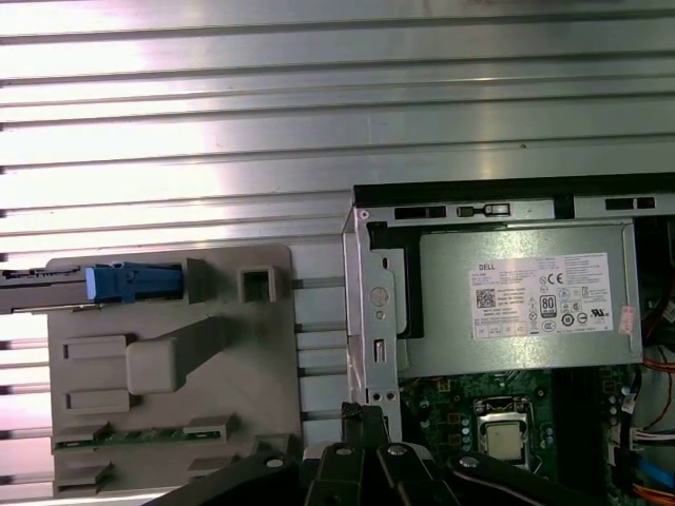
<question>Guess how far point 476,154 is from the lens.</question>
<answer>About 387 millimeters.</answer>
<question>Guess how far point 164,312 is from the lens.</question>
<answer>About 366 millimeters.</answer>
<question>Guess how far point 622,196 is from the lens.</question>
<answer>About 217 millimeters.</answer>
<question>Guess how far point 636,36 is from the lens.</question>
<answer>About 394 millimeters.</answer>
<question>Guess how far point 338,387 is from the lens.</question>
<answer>About 374 millimeters.</answer>
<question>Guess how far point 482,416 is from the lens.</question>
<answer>About 356 millimeters.</answer>
